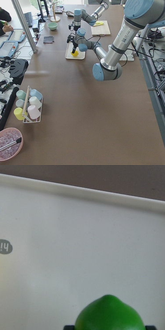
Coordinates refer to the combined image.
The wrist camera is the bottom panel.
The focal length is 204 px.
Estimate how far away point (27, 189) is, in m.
0.233
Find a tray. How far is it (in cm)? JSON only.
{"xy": [82, 251], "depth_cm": 21.1}
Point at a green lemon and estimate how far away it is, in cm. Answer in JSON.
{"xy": [109, 314], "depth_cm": 12.9}
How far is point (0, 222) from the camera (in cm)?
23.7
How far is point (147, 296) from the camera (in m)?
0.193
